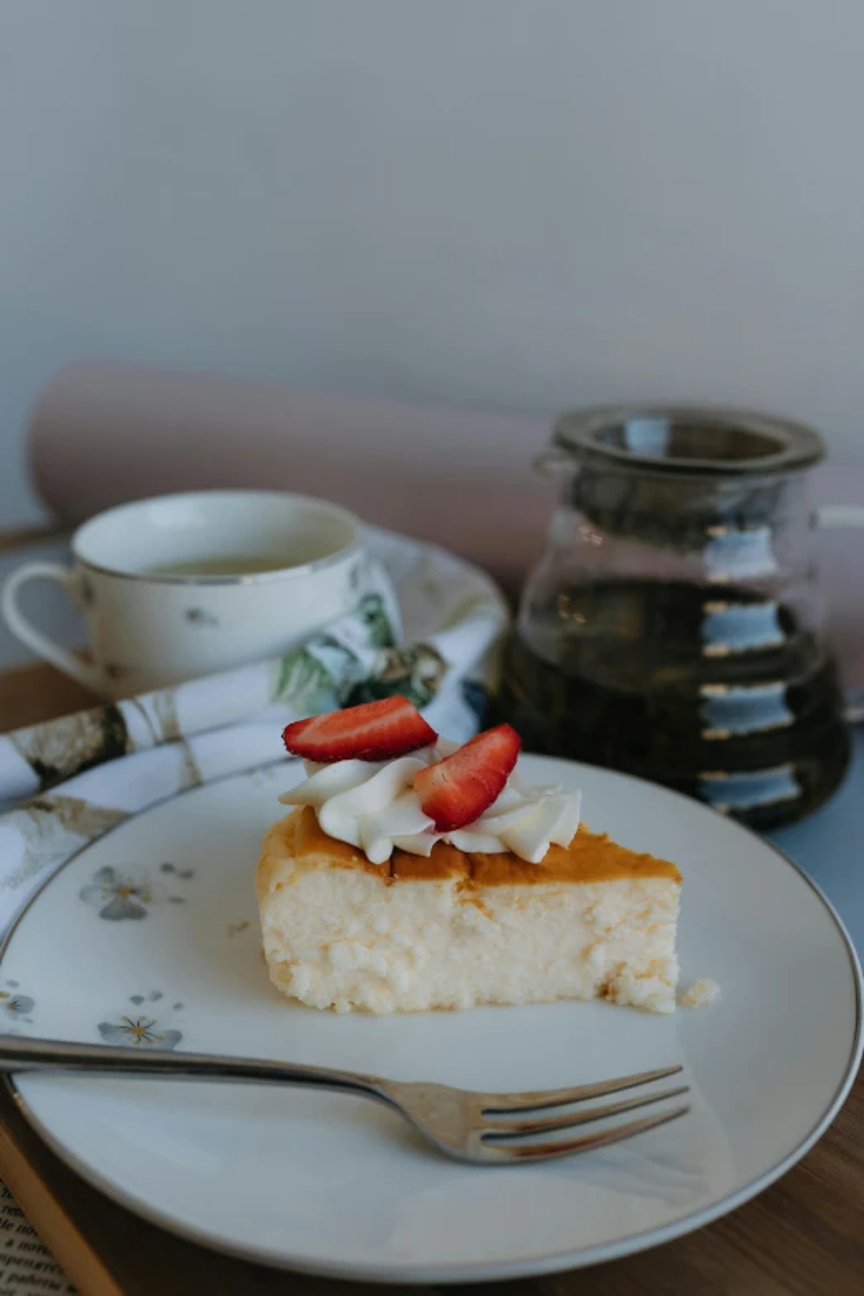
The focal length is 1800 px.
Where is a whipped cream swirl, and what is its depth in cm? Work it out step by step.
Position in the image: (406, 825)
Edges: (283, 795), (578, 825)
Span in the image = √((578 - 283)² + (825 - 795)²) = 297 px
Real span ≈ 7.0 cm
Distance = focal length × real span / span in the image = 1800 × 7.0 / 297 = 42.4 cm
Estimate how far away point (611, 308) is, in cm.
68.4
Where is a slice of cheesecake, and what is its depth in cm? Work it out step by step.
Position in the image: (465, 922)
Edges: (260, 912), (674, 932)
Span in the image = √((674 - 260)² + (932 - 912)²) = 414 px
Real span ≈ 9.7 cm
Distance = focal length × real span / span in the image = 1800 × 9.7 / 414 = 42.2 cm
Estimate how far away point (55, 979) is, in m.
0.413
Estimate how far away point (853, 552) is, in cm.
57.7
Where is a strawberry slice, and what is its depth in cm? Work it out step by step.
Position in the image: (361, 732)
Edges: (283, 740), (429, 725)
Span in the image = √((429 - 283)² + (740 - 725)²) = 147 px
Real span ≈ 3.6 cm
Distance = focal length × real span / span in the image = 1800 × 3.6 / 147 = 44.1 cm
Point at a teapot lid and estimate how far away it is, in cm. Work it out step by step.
Position in the image: (689, 439)
Edges: (553, 432), (821, 449)
Span in the image = √((821 - 553)² + (449 - 432)²) = 269 px
Real span ≈ 7.9 cm
Distance = focal length × real span / span in the image = 1800 × 7.9 / 269 = 52.9 cm
